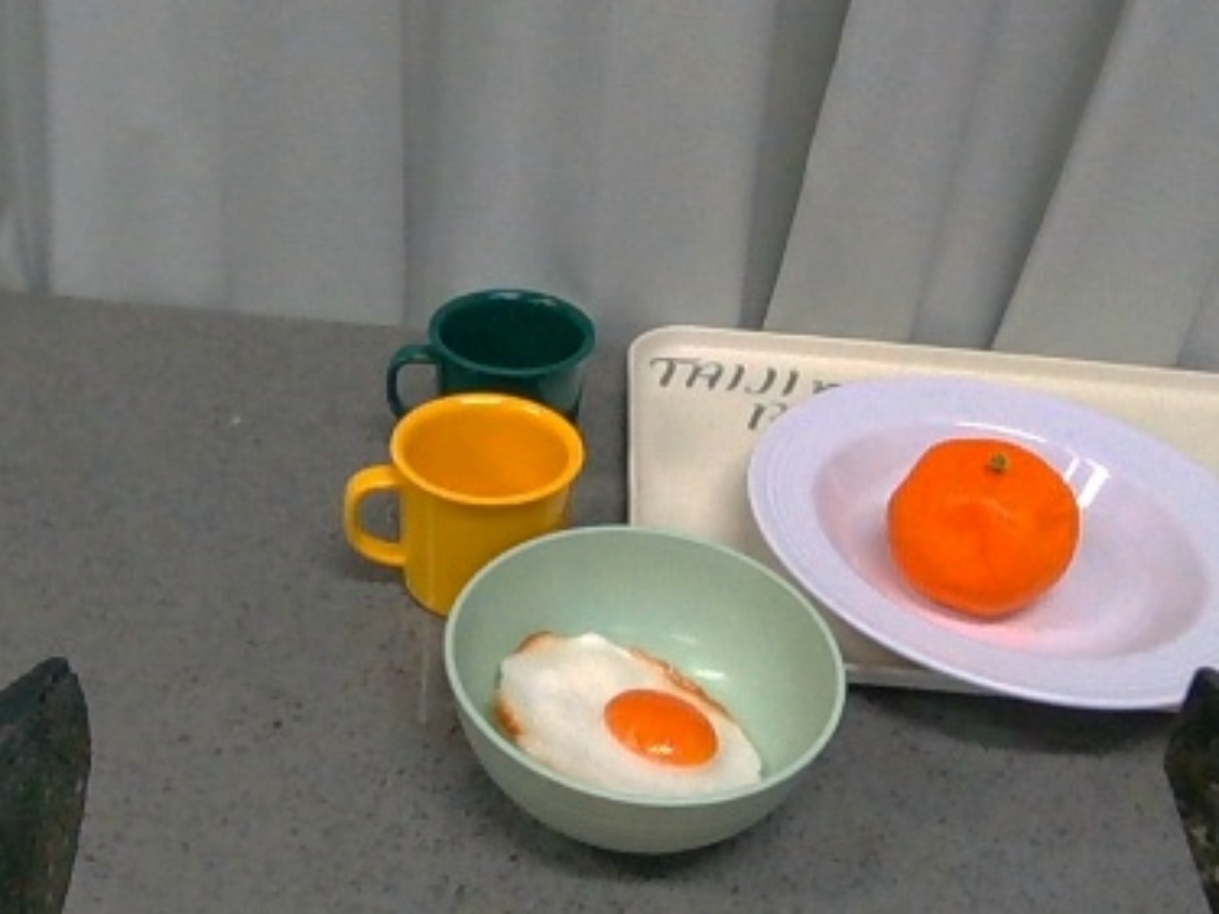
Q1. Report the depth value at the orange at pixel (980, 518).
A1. about 51.9 centimeters

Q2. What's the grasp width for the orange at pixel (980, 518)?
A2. about 7.4 centimeters

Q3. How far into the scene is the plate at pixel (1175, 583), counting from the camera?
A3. about 56.6 centimeters

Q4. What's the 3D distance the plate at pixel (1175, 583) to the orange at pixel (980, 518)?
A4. about 11.8 centimeters

